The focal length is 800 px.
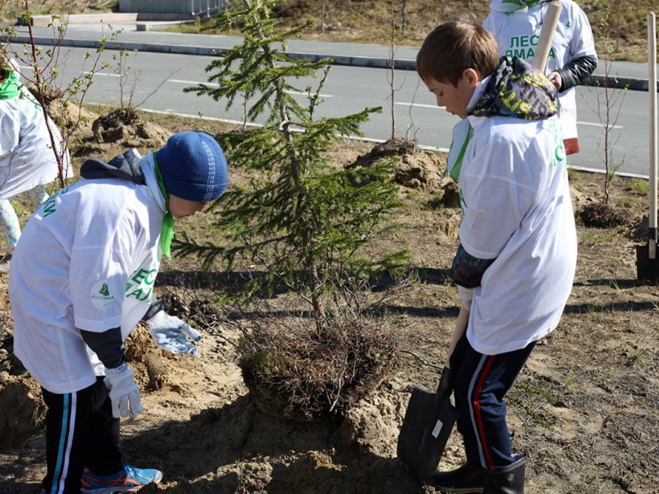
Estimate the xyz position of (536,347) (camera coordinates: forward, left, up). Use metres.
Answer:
(4.44, -1.15, -0.56)

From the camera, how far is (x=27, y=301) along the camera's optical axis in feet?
8.97

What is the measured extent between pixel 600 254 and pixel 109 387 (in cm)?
410

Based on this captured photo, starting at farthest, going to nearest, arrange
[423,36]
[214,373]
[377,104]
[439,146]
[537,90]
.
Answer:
[423,36], [377,104], [439,146], [214,373], [537,90]

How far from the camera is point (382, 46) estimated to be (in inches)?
660

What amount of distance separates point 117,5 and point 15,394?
77.1 ft

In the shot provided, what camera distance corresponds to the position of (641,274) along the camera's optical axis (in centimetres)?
531

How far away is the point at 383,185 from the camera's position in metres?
3.72

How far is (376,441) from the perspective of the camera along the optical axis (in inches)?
129

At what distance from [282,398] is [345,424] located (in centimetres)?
28

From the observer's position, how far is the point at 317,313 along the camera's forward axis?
3650mm

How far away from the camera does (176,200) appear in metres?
2.72

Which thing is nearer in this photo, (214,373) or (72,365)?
(72,365)

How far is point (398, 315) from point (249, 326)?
1.22 meters

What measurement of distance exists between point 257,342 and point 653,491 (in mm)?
1724

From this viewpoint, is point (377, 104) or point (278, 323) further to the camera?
point (377, 104)

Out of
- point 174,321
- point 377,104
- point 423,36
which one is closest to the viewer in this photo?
point 174,321

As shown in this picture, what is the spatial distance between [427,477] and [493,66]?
155 cm

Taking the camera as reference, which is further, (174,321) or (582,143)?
(582,143)

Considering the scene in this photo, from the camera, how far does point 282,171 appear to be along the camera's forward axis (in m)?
3.77

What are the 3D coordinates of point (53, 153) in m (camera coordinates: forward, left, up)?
(5.53, 1.92, 0.65)

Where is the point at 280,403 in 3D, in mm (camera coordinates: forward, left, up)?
(3311, 205, -650)

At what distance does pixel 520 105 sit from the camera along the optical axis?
97.6 inches
